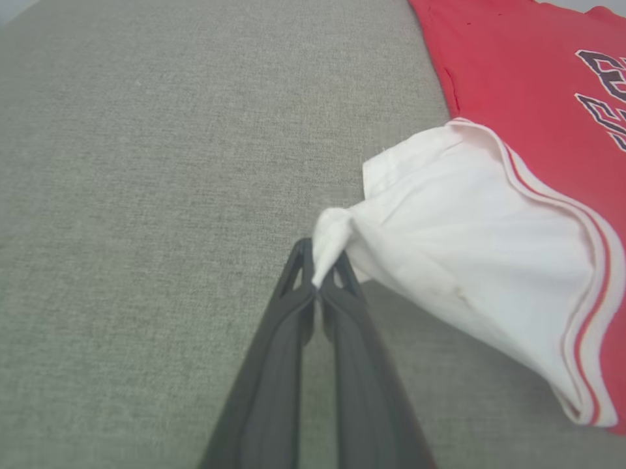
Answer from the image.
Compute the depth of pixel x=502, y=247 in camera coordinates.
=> 14.2 cm
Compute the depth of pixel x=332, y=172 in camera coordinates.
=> 17.4 cm
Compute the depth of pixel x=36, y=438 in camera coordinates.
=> 12.4 cm
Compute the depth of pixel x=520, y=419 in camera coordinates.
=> 12.5 cm
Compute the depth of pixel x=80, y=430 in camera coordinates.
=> 12.4 cm
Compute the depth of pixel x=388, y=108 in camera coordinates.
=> 20.1 cm
